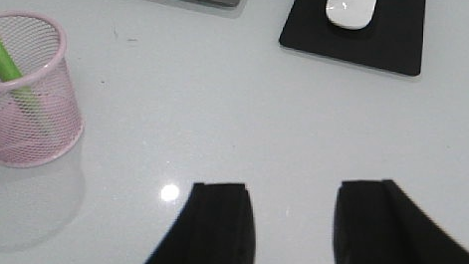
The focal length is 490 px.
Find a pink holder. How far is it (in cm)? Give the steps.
Pixel: (25, 118)
Endpoints: (3, 13), (34, 165)
Apparent size = sqrt((34 - 3)^2 + (165 - 13)^2) = 155 px
True size ≈ 12.8 cm
Distance = focal length * true size / apparent size = 490 * 12.8 / 155 = 40.5 cm
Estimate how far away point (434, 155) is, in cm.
46.8
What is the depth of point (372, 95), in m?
0.519
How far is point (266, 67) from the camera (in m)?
0.532
